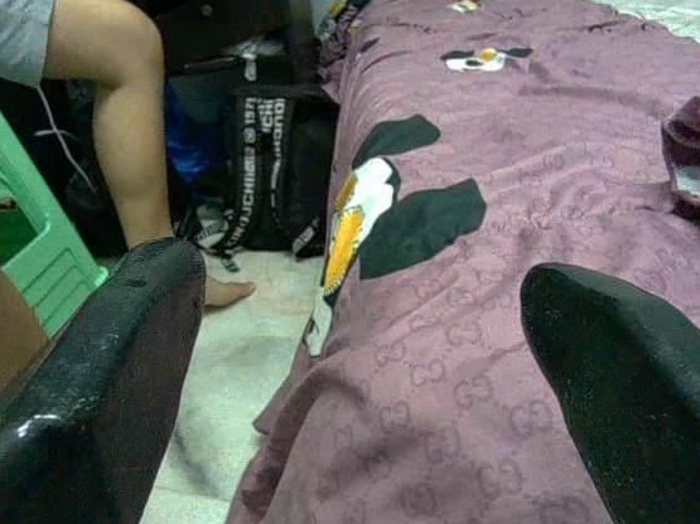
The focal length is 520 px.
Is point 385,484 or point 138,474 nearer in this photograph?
point 138,474

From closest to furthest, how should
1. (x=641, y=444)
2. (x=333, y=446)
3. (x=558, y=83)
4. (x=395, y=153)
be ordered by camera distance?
(x=641, y=444), (x=333, y=446), (x=395, y=153), (x=558, y=83)

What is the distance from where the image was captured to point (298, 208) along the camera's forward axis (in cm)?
108.9

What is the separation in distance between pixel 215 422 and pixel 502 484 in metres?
0.672

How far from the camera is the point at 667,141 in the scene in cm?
31.7

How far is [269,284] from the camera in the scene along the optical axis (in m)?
1.058

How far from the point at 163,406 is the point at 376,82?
2.262 ft

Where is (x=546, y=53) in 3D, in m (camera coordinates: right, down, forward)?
(0.267, -0.285, 0.698)

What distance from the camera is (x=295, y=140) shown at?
41.51 inches

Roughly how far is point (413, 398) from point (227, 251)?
37.40 inches

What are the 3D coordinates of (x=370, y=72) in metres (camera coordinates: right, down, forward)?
(0.029, -0.291, 0.776)

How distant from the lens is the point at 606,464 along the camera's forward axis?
0.079 metres

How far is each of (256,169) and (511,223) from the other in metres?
0.819

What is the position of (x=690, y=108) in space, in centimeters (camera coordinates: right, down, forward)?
(19.1, -8.6, 29.2)

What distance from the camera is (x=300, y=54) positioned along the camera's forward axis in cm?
113.3

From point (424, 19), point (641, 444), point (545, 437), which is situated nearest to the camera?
point (641, 444)

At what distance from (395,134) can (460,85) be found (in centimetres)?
16.6

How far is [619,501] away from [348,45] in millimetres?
1330

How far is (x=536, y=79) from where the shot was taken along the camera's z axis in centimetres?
60.0

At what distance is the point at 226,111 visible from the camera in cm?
108.2

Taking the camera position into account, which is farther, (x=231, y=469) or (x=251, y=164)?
(x=251, y=164)

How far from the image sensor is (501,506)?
0.629ft
